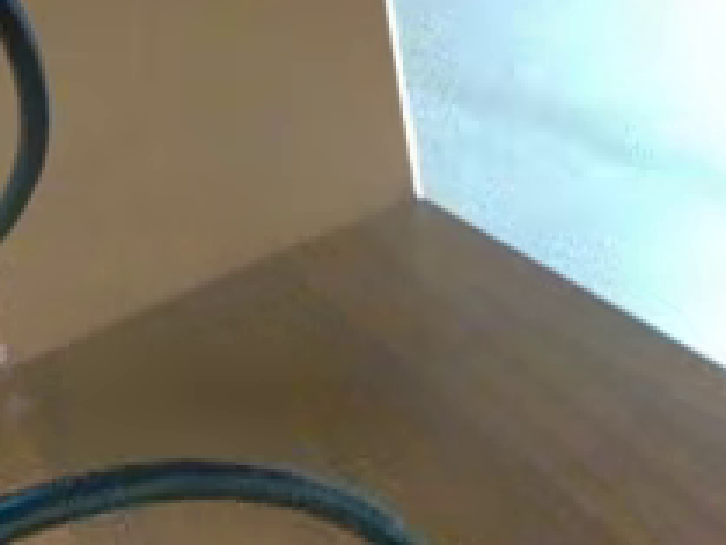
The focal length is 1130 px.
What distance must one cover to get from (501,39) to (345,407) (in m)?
0.296

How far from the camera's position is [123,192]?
0.955 meters

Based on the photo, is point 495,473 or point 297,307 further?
point 297,307

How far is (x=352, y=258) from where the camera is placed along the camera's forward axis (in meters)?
1.028

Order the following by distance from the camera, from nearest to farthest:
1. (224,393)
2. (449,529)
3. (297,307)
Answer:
(449,529), (224,393), (297,307)

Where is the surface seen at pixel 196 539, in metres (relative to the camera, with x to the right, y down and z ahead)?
(-0.106, 0.173, 0.724)

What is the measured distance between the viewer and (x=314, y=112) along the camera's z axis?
1024 millimetres

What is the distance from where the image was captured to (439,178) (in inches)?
42.17

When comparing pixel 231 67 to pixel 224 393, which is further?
pixel 231 67

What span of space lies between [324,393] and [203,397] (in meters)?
0.095

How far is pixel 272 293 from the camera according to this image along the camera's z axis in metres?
0.996

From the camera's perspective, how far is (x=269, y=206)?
103.4 cm

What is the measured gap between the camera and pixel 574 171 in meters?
0.886

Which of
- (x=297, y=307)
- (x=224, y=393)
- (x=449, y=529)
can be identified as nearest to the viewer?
(x=449, y=529)

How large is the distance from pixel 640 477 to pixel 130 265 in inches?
18.22

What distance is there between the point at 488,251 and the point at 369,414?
0.746 ft

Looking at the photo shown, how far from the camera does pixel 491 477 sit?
742 millimetres

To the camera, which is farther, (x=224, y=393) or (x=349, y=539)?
(x=224, y=393)

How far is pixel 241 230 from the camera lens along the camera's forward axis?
102.8 cm

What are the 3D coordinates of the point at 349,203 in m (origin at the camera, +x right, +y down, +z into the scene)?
(-0.017, -0.062, 1.077)

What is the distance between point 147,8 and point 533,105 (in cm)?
30.1

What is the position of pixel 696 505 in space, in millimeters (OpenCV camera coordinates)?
(183, 134, 697)

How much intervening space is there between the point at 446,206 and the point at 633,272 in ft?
0.804
